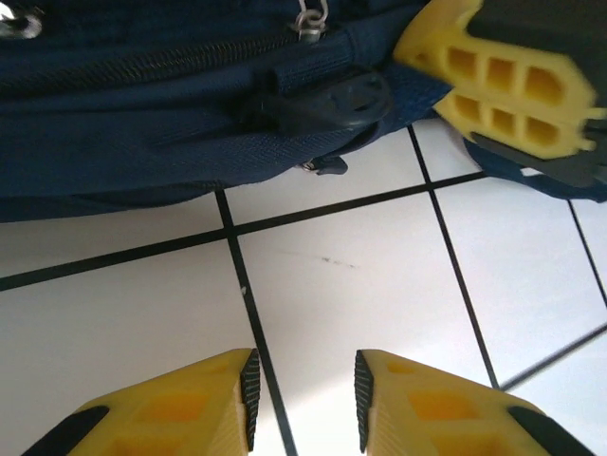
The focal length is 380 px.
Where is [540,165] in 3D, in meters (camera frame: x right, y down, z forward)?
(0.074, -0.020, 0.115)

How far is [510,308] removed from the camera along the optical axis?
0.605 feet

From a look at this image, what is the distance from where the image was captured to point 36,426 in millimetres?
107

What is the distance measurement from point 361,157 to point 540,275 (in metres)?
0.118

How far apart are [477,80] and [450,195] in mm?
86

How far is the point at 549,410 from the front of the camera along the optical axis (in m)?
0.181

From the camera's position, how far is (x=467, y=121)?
12.5 cm

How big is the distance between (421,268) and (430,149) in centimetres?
6.0

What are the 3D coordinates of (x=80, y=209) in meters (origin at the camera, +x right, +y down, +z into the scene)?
(-0.065, -0.006, 0.109)

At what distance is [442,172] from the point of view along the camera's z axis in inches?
7.29

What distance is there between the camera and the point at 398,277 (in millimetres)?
163

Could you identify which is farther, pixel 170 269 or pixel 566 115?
pixel 170 269

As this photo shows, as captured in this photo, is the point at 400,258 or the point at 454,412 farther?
the point at 400,258

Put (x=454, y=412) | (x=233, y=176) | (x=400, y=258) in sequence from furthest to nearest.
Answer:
(x=400, y=258)
(x=233, y=176)
(x=454, y=412)

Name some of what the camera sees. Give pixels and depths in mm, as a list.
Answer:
- black buckle (322,100): 92 mm

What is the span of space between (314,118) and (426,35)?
0.048 metres

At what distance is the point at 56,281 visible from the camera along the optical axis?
0.115 meters

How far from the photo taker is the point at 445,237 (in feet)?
0.583
